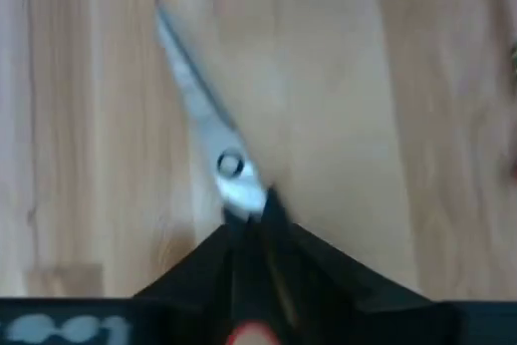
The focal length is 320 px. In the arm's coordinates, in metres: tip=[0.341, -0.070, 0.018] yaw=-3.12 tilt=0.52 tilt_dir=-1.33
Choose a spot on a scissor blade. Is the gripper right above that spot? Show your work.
Scissor blade: pixel (243, 193)
Where the gripper would land: (262, 238)
Error right in the image ≈ -0.007 m
Error up in the image ≈ 0.017 m
Image right, in the arm's axes = (cos(yaw), sin(yaw)) = (cos(-3.12), sin(-3.12)) = (-1.000, -0.022)
Image up, in the arm's axes = (-sin(yaw), cos(yaw)) = (0.022, -1.000)
Move = error right × image right + error up × image up = -0.007 × (-1.000, -0.022) + 0.017 × (0.022, -1.000) = (0.007, -0.017) m
New position = tip + move = (0.341, -0.070) + (0.007, -0.017) = (0.348, -0.087) m
Distance to move = √(0.007² + (-0.017)²) = 0.018 m
Lined up (within 0.02 m)? 0.018 < 0.02, so yes
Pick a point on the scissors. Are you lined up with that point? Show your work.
Scissors: pixel (265, 278)
Where the gripper would land: (262, 238)
Error right in the image ≈ 0.001 m
Error up in the image ≈ -0.014 m
Image right, in the arm's axes = (cos(yaw), sin(yaw)) = (cos(-3.12), sin(-3.12)) = (-1.000, -0.022)
Image up, in the arm's axes = (-sin(yaw), cos(yaw)) = (0.022, -1.000)
Move = error right × image right + error up × image up = 0.001 × (-1.000, -0.022) + (-0.014) × (0.022, -1.000) = (-0.001, 0.014) m
New position = tip + move = (0.341, -0.070) + (-0.001, 0.014) = (0.340, -0.056) m
Distance to move = √((-0.001)² + 0.014²) = 0.014 m
Lined up (within 0.02 m)? 0.014 < 0.02, so yes
